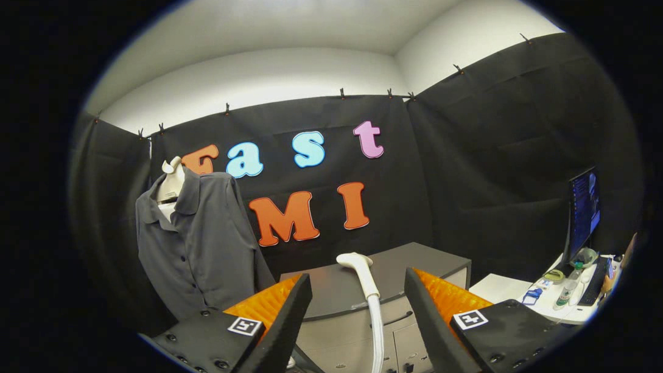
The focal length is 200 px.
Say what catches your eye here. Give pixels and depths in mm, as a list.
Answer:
- dark grey buttoned shirt (201, 240): 449 mm

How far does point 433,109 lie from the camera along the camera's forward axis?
1170 millimetres

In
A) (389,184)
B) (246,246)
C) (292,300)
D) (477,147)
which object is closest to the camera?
(292,300)

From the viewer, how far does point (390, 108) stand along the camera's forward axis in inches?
55.42

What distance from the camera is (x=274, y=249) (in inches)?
43.54

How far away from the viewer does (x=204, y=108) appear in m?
1.25

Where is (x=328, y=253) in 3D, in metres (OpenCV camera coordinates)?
(-0.028, 0.477, 1.162)

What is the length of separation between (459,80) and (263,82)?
1523 millimetres

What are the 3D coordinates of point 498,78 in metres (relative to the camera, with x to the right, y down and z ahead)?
(0.911, -0.731, 0.615)

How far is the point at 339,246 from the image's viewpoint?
1.18 meters

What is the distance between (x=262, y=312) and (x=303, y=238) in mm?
1103

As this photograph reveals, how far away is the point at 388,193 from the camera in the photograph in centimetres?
128.1

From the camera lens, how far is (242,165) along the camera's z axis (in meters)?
1.14

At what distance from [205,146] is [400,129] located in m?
1.44

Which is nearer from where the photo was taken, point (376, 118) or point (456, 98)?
point (456, 98)

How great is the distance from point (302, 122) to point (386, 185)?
760 mm

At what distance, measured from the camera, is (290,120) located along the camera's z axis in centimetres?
124.9

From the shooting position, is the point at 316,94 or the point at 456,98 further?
the point at 316,94
